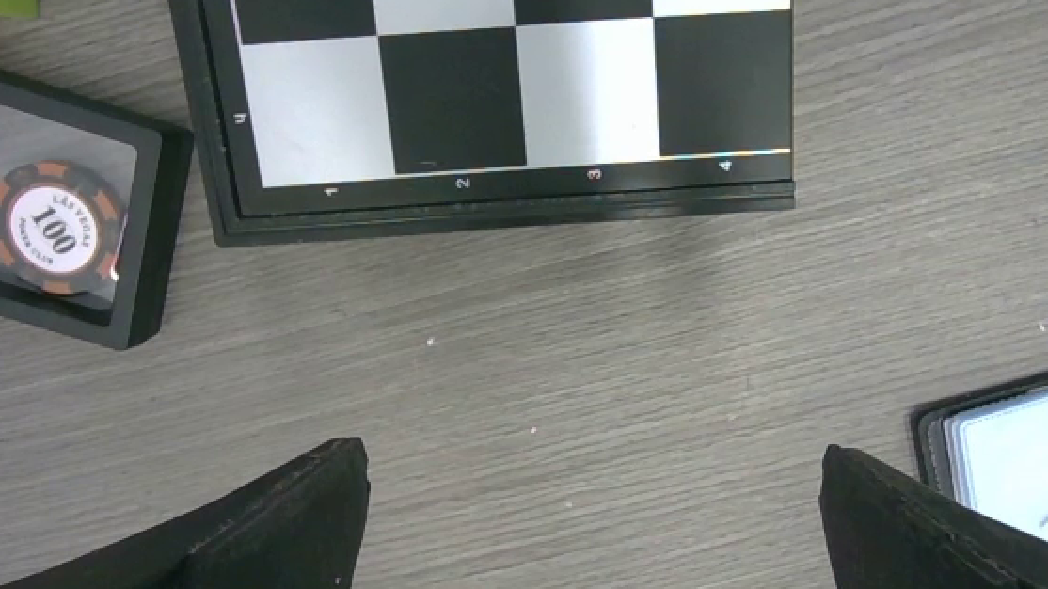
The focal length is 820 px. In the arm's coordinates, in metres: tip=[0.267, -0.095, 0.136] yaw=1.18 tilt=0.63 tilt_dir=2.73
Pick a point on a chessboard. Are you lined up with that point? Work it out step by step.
Chessboard: at (475, 64)
Going straight down, the gripper lands at: (589, 325)
Gap right in the image: about -0.029 m
Gap up in the image: about 0.077 m
Image right, in the arm's axes = (cos(yaw), sin(yaw)) = (cos(1.18), sin(1.18)) = (0.381, 0.925)
Image up, in the arm's axes = (-sin(yaw), cos(yaw)) = (-0.925, 0.381)
Move = gap right * image right + gap up * image up = -0.029 * (0.381, 0.925) + 0.077 * (-0.925, 0.381) = (-0.082, 0.003) m
New position = tip + move = (0.267, -0.095) + (-0.082, 0.003) = (0.185, -0.092) m
Length of the move = sqrt((-0.082)^2 + 0.003^2) = 0.082 m
Lined up (within 0.02 m)? 0.082 >= 0.02, so no
